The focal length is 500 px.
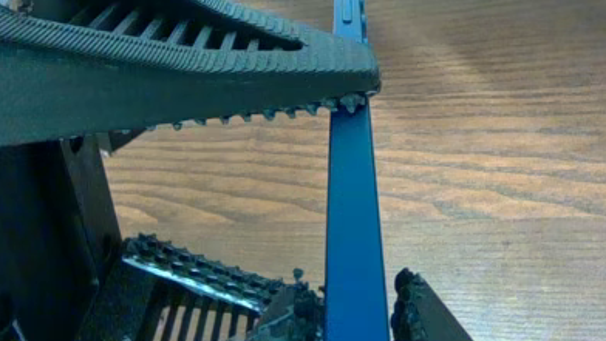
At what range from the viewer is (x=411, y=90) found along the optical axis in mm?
378

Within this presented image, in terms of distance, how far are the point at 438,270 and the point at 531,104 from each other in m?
0.134

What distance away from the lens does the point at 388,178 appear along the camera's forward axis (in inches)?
14.71

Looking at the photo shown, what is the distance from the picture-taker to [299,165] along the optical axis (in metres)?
0.405

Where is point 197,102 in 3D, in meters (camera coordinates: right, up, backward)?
(-0.017, 0.011, -0.081)

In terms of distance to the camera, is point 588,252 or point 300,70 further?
point 588,252

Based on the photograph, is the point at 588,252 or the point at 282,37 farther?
the point at 588,252

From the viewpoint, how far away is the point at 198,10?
0.335 ft

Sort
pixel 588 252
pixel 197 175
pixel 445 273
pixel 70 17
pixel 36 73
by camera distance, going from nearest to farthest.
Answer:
pixel 36 73 → pixel 70 17 → pixel 588 252 → pixel 445 273 → pixel 197 175

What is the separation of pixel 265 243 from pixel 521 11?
0.264 meters

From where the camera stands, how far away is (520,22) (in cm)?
35.4

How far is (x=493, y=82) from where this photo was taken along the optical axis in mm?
354

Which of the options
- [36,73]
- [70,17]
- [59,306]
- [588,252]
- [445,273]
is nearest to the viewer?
[36,73]

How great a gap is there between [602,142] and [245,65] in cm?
31.5

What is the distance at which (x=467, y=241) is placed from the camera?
1.124 feet

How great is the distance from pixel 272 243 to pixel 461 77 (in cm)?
19.3

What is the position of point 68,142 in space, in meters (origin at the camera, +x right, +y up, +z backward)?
(-0.058, 0.007, -0.130)

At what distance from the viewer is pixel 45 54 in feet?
0.230

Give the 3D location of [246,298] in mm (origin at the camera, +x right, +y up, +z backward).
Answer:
(-16, -38, -151)

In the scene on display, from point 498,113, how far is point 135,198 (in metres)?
0.319

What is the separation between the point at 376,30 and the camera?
1.308ft

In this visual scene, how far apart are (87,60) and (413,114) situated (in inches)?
12.75

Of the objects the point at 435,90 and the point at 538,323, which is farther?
the point at 435,90
